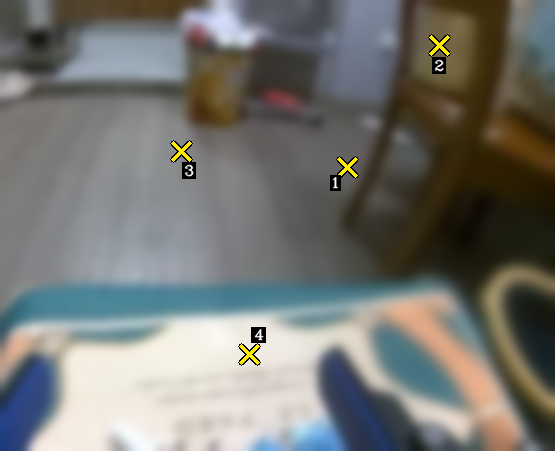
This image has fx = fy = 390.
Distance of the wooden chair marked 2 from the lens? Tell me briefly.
58.4 centimeters, roughly.

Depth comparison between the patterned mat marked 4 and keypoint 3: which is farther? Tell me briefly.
It's keypoint 3.

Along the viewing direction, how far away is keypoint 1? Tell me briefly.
127.2 centimeters, roughly.

